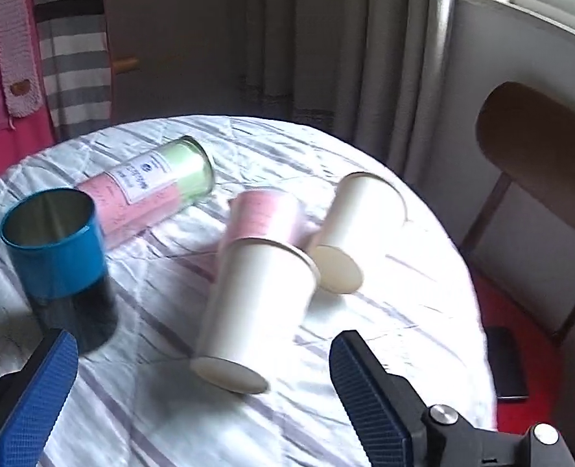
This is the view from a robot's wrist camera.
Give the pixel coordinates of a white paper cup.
x=251, y=307
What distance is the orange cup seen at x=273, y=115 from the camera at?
Orange cup not visible
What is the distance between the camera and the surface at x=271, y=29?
43.9 inches
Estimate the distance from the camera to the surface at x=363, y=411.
3.7 inches
